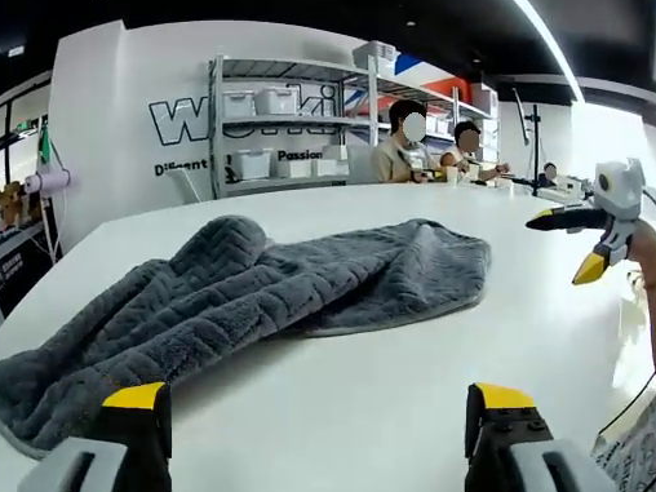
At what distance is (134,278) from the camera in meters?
0.267

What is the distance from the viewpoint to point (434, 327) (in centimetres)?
23.1

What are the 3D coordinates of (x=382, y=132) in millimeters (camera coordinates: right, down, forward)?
(689, -1452, 3215)

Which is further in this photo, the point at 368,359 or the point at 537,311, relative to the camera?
the point at 537,311

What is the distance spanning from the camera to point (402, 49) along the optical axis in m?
3.157

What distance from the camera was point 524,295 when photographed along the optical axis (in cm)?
27.6

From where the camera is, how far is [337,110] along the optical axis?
323.9 centimetres

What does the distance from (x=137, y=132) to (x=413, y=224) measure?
288.6 cm

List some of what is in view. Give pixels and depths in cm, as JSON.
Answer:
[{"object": "grey towel", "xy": [253, 295], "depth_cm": 19.7}, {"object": "lettered wall", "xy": [171, 114], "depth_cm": 229.9}, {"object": "surface stand metal shelves", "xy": [298, 120], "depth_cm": 229.2}]

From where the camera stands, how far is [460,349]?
0.198m

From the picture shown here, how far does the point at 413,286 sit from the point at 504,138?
5.965 meters

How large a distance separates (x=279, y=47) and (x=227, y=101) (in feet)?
4.067

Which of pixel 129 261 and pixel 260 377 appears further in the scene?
pixel 129 261

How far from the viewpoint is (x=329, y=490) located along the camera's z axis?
95 mm

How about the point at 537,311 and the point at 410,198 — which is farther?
the point at 410,198

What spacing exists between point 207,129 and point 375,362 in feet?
10.029

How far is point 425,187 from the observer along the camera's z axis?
135.1cm

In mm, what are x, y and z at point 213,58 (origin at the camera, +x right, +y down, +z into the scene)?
(-1269, -2118, 2327)
